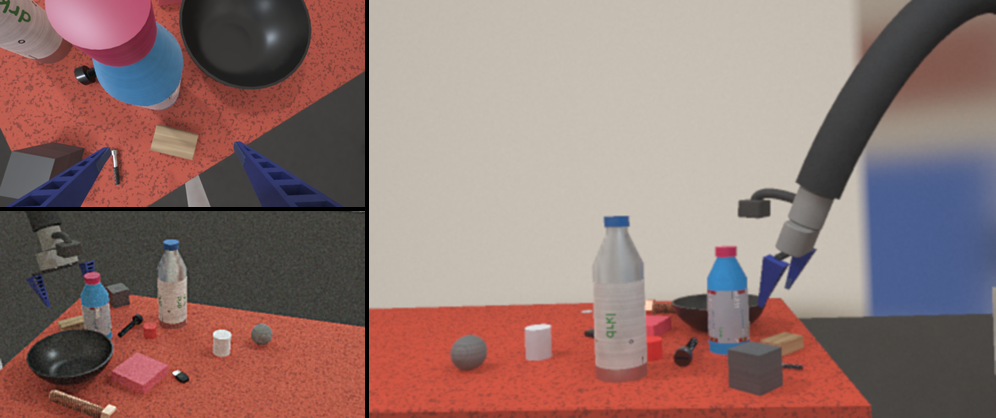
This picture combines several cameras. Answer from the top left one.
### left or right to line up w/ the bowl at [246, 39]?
right

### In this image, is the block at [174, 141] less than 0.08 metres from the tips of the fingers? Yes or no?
Yes.

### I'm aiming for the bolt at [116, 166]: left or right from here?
left

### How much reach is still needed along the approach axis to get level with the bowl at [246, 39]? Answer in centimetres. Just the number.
12.2

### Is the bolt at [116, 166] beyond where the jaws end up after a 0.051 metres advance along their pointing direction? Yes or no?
No.

